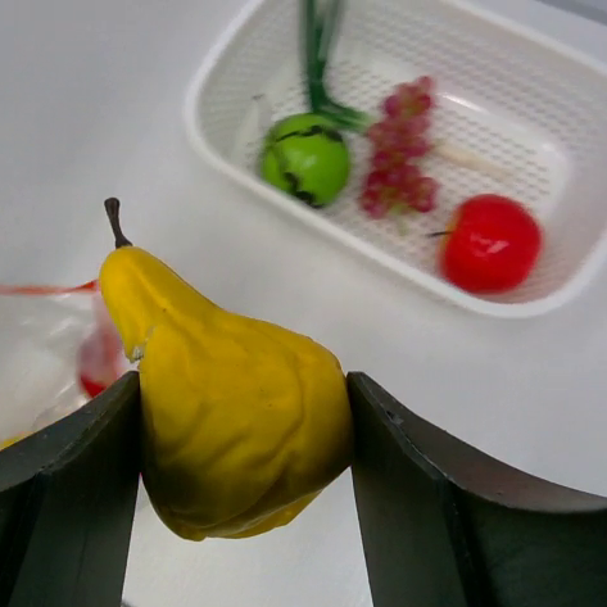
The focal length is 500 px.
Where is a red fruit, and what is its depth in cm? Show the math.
Location: (490, 241)
Edges: (450, 227), (534, 266)
Apparent size = sqrt((534 - 450)**2 + (266 - 227)**2) = 93 px
Actual size ~ 6.9 cm
Depth = focal length * actual size / apparent size = 500 * 6.9 / 93 = 37.1 cm
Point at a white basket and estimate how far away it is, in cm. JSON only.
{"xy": [235, 77], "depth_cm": 47.2}
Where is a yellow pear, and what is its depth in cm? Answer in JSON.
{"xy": [222, 406], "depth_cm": 11.2}
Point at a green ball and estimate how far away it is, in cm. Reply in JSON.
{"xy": [307, 158], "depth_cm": 40.8}
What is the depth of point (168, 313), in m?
0.128
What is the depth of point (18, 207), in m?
0.511
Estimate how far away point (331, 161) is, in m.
0.414
